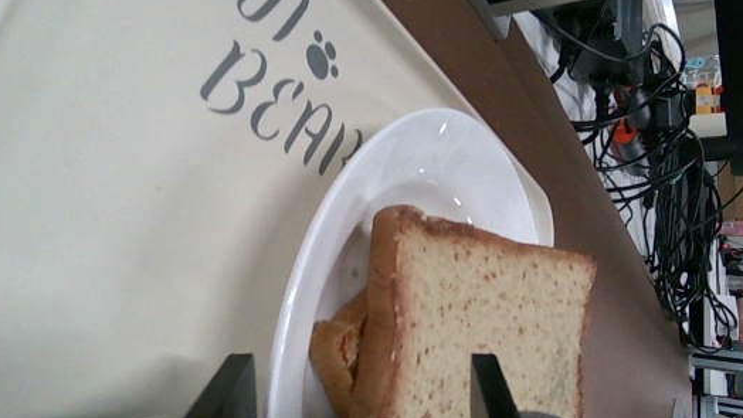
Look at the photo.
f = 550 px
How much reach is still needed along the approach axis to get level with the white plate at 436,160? 0.102 meters
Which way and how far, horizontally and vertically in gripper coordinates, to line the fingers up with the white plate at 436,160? right: 0.028 meters; up: 0.058 meters
